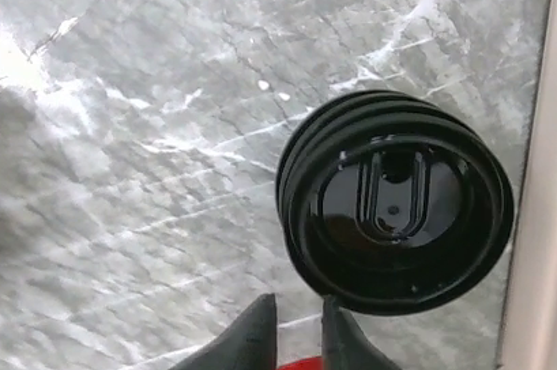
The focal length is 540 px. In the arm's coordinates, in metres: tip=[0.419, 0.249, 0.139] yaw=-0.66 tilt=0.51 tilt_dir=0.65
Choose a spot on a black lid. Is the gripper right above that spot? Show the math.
Black lid: pixel (395, 199)
Spot straight below the gripper: (279, 220)
Gap right in the picture ≈ 0.046 m
Gap up in the picture ≈ 0.007 m
Picture right, in the arm's axes = (cos(yaw), sin(yaw)) = (cos(-0.66), sin(-0.66)) = (0.790, -0.613)
Picture up, in the arm's axes = (-sin(yaw), cos(yaw)) = (0.613, 0.790)
Move = gap right × picture right + gap up × picture up = 0.046 × (0.790, -0.613) + 0.007 × (0.613, 0.790) = (0.041, -0.023) m
Target = tip + move = (0.419, 0.249) + (0.041, -0.023) = (0.460, 0.226) m
Length of the move = √(0.041² + (-0.023)²) = 0.047 m
Lined up (within 0.02 m)? 0.047 ≥ 0.02, so no
